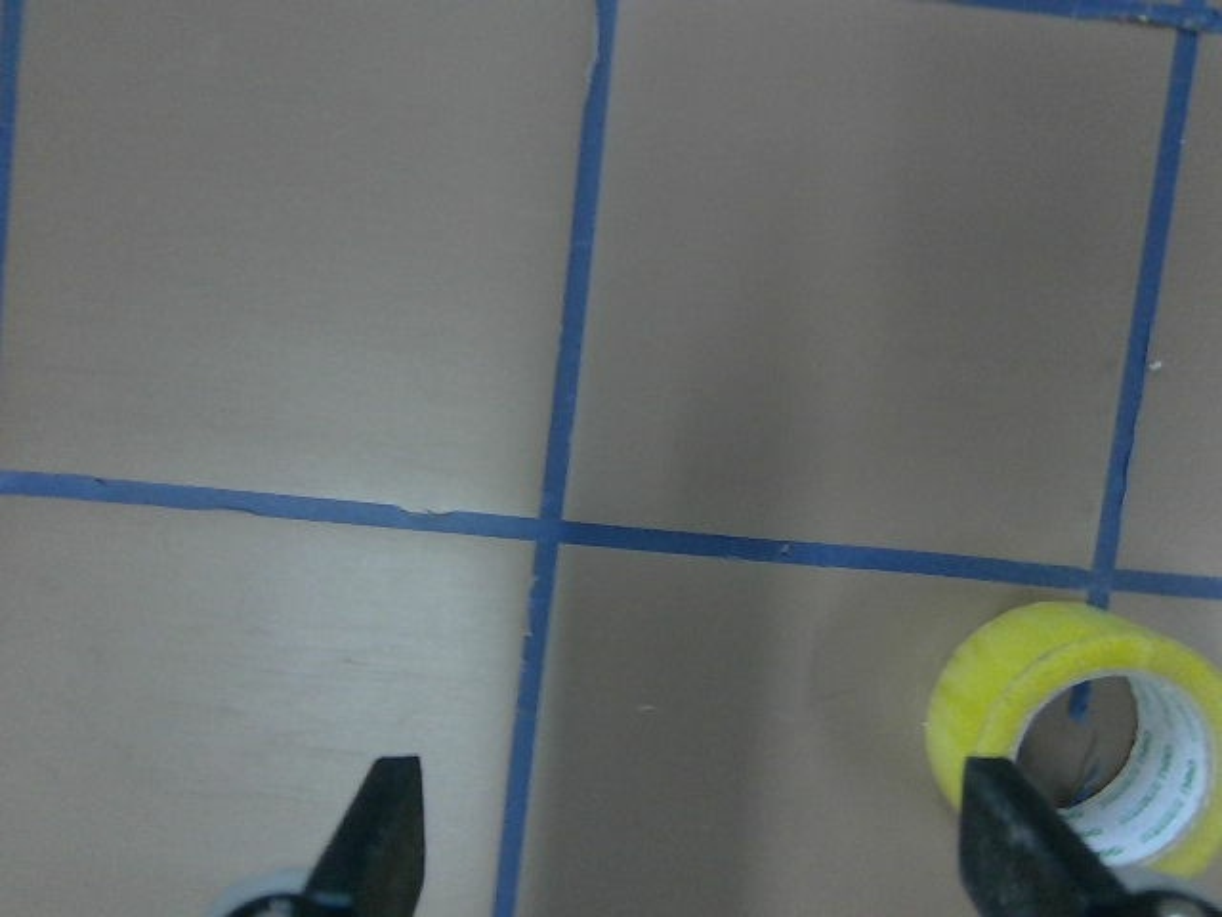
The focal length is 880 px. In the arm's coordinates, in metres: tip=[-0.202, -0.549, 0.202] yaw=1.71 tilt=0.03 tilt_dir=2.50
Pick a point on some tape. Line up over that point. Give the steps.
Tape: at (1156, 816)
Where the gripper would land: (636, 563)
Gap right in the image ≈ 0.208 m
Gap up in the image ≈ -0.104 m
Image right, in the arm's axes = (cos(yaw), sin(yaw)) = (cos(1.71), sin(1.71)) = (-0.139, 0.990)
Image up, in the arm's axes = (-sin(yaw), cos(yaw)) = (-0.990, -0.139)
Move = gap right × image right + gap up × image up = 0.208 × (-0.139, 0.990) + (-0.104) × (-0.990, -0.139) = (0.074, 0.220) m
Target = tip + move = (-0.202, -0.549) + (0.074, 0.220) = (-0.128, -0.329) m
Distance to move = √(0.074² + 0.220²) = 0.232 m
Lined up before moving (within 0.02 m)? 0.232 ≥ 0.02, so no
